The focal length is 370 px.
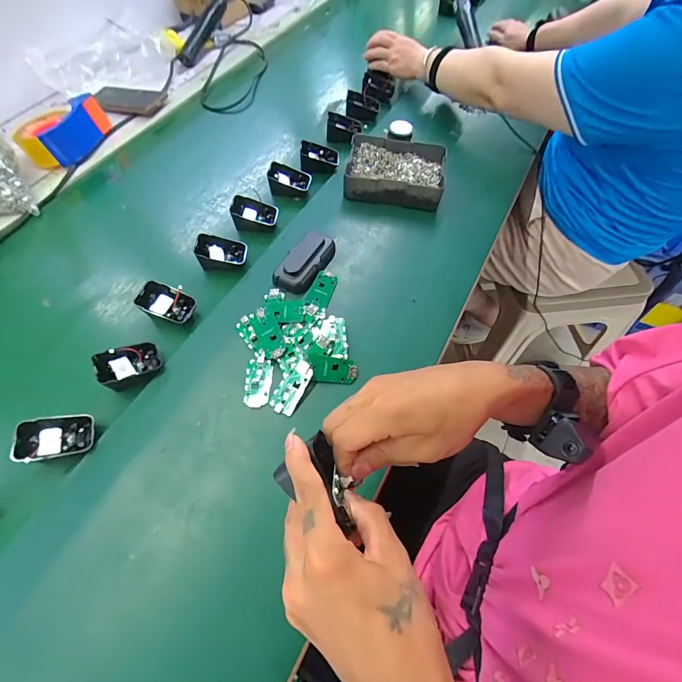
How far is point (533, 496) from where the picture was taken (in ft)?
1.347

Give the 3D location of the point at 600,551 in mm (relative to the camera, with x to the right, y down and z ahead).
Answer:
(173, 140, 248)

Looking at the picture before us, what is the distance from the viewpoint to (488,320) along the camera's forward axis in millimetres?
1042

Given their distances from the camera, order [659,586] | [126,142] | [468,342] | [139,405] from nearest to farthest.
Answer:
[659,586] → [139,405] → [126,142] → [468,342]

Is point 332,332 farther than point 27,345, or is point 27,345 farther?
point 27,345

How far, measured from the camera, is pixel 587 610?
0.238 m

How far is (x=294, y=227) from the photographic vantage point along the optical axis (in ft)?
1.886

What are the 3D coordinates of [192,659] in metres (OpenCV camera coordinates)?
(-0.133, 0.286, 0.334)

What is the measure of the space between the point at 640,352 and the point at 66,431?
60.1 cm

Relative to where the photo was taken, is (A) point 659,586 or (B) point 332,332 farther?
(B) point 332,332

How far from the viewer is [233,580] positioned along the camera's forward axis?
36.4 cm

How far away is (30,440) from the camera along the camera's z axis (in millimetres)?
390

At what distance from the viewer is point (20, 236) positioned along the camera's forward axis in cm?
62.1

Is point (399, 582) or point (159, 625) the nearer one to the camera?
point (399, 582)

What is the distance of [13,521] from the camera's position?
1.282 ft

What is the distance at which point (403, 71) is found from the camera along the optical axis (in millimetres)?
780

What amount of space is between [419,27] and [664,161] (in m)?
0.876

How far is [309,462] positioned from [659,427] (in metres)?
0.269

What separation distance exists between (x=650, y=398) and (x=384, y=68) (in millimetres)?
817

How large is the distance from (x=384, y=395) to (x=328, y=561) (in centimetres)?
10.7

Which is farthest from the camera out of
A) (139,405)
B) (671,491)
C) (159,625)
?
(139,405)

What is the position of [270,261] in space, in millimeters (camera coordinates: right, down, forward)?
(-103, -115, 540)

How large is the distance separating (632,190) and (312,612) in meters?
0.751
